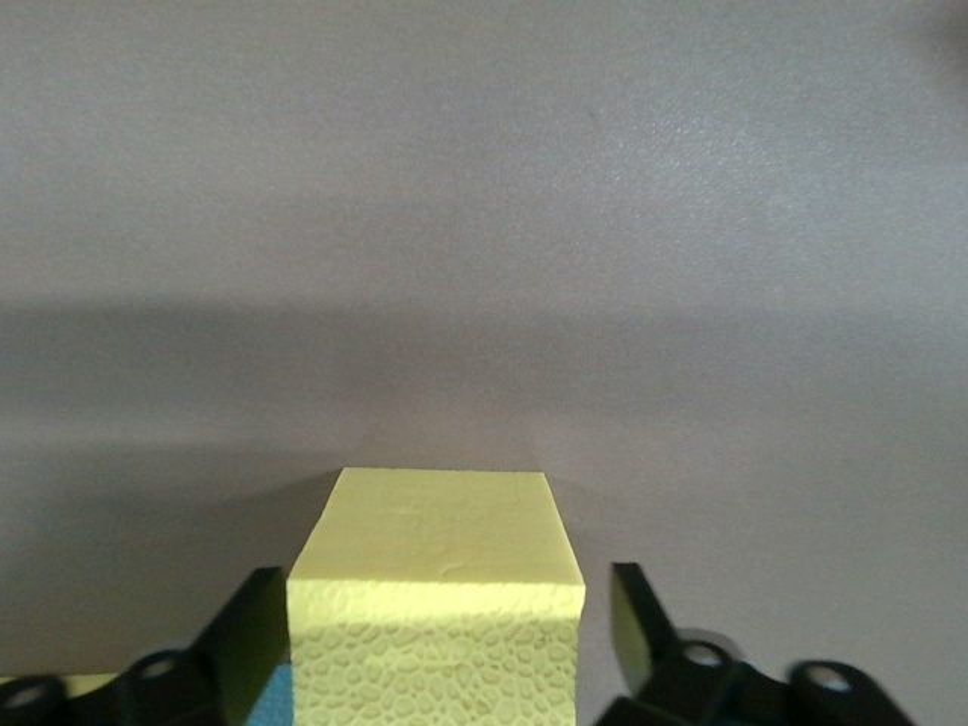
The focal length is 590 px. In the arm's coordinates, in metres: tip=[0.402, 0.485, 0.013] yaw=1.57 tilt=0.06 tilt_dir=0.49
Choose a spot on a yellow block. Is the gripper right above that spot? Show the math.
Yellow block: at (436, 604)
Going straight down, the gripper lands at: (448, 578)
Offset right in the picture ≈ -0.001 m
Offset up in the picture ≈ 0.022 m (as if seen from straight overhead; perspective puts the point's pixel below the landing spot)
Picture right, in the arm's axes = (cos(yaw), sin(yaw)) = (cos(1.57), sin(1.57)) = (0.001, 1.000)
Picture up, in the arm's axes = (-sin(yaw), cos(yaw)) = (-1.000, 0.001)
Move = offset right × picture right + offset up × picture up = -0.001 × (0.001, 1.000) + 0.022 × (-1.000, 0.001) = (-0.022, -0.001) m
Goal = tip + move = (0.402, 0.485) + (-0.022, -0.001) = (0.380, 0.484) m
Distance to move = √((-0.022)² + (-0.001)²) = 0.022 m
Lined up (within 0.02 m)? 0.022 ≥ 0.02, so no
